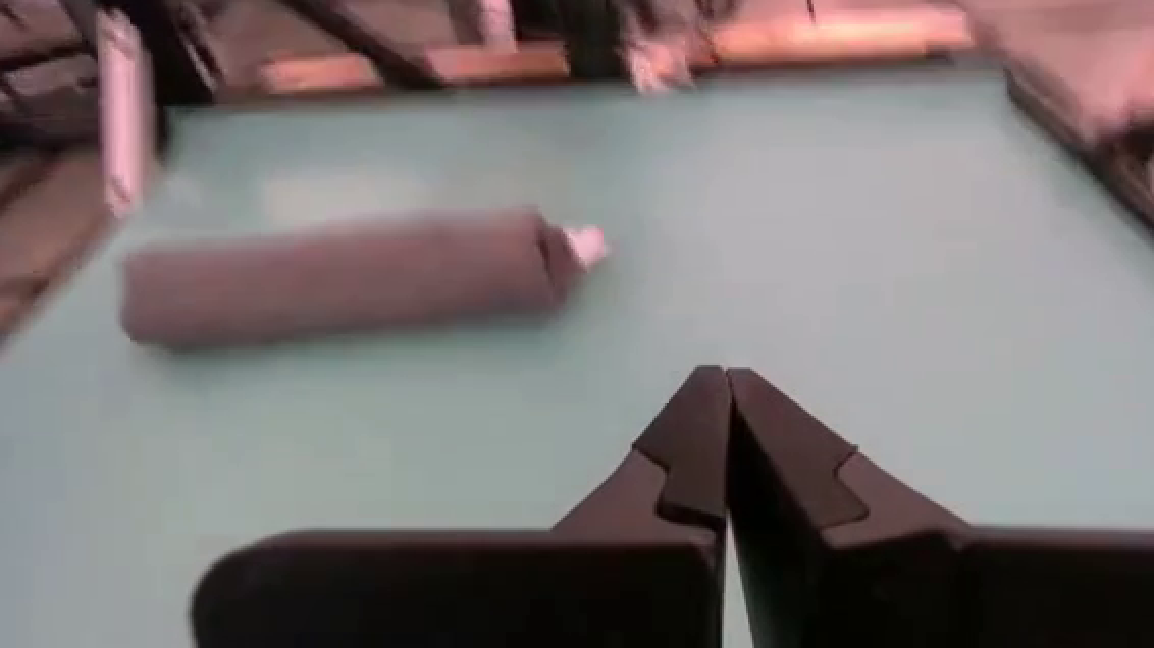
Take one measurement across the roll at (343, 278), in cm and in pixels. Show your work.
Actual span ≈ 31.7 cm
Edge pixels: (123, 301), (603, 251)
Apparent span = √((603 - 123)² + (301 - 251)²) = 483 px
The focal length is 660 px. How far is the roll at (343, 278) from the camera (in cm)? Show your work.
Distance = focal length × actual span / apparent span = 660 × 31.7 / 483 = 43.3 cm
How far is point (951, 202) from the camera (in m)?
0.55
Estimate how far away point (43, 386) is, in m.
0.41
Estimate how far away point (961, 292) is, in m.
0.46
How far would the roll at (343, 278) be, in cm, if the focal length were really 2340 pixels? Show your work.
Distance = focal length × actual span / apparent span = 2340 × 31.7 / 483 = 153.6 cm
